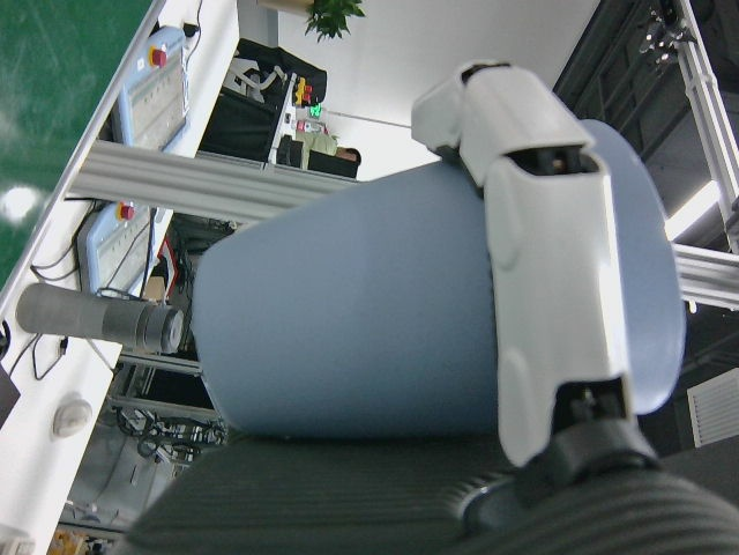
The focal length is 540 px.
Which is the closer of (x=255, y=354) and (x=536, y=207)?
(x=536, y=207)

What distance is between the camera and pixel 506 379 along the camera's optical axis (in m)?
0.096

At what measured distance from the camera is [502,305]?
3.82 inches

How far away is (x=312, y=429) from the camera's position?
138 mm

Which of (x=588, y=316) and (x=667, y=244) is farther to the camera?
(x=667, y=244)

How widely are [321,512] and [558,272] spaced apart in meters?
0.058

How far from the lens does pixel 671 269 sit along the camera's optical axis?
0.432ft

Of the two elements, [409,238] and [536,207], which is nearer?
[536,207]

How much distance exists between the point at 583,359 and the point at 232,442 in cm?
8.8

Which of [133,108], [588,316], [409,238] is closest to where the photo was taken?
[588,316]

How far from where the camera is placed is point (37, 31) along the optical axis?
31.3 centimetres

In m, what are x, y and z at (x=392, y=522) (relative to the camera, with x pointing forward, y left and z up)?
(0.091, -0.004, -0.041)

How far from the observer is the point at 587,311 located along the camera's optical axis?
84 millimetres

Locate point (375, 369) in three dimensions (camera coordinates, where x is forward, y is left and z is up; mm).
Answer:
(127, -1, -21)

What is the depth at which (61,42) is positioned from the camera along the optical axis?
337 millimetres

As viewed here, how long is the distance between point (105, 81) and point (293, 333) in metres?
0.353

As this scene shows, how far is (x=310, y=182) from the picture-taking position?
0.598 m

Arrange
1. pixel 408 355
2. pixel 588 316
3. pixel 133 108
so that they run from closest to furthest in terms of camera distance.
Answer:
pixel 588 316
pixel 408 355
pixel 133 108

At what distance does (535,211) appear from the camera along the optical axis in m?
0.091

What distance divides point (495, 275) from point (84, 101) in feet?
1.240

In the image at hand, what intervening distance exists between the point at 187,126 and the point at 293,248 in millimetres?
1130

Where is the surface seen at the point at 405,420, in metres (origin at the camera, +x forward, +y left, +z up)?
(0.118, -0.008, -0.031)

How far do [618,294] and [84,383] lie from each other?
1171 millimetres
